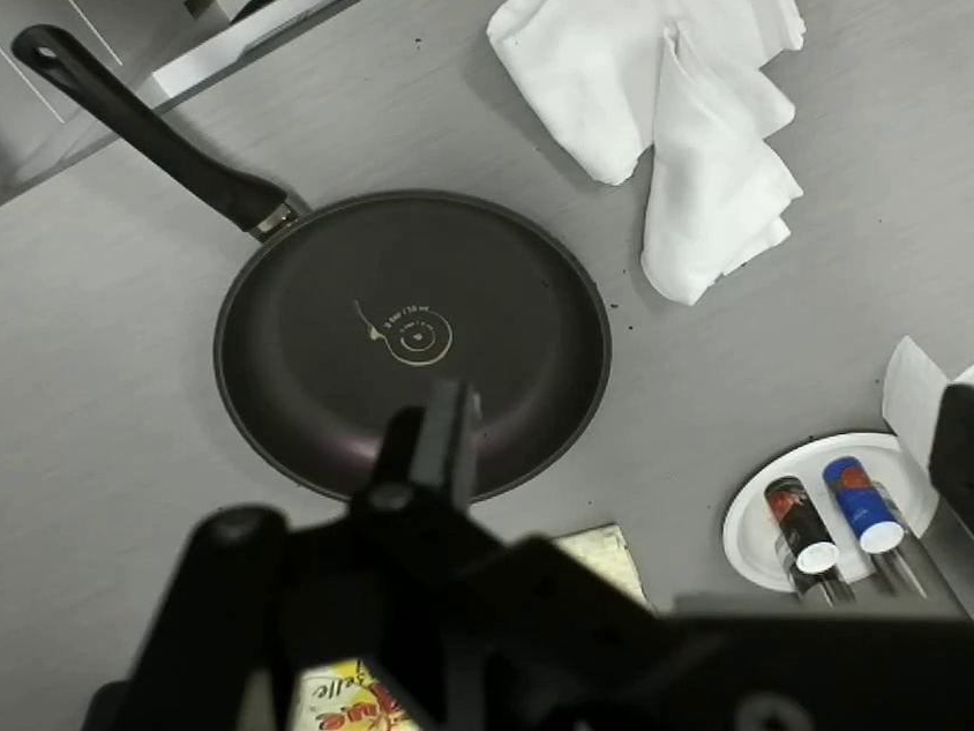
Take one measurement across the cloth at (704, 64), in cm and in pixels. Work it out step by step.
Actual size ≈ 18.8 cm
Edge pixels: (572, 156), (794, 3)
Size in pixels = √((794 - 572)² + (156 - 3)²) = 270 px
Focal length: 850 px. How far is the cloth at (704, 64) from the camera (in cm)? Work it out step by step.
Distance from the camera = focal length × actual size / size in pixels = 850 × 18.8 / 270 = 59.2 cm
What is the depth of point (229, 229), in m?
0.664
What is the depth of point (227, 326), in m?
0.673
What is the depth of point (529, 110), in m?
0.632
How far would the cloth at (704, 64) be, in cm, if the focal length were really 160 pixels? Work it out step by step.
Distance from the camera = focal length × actual size / size in pixels = 160 × 18.8 / 270 = 11.1 cm
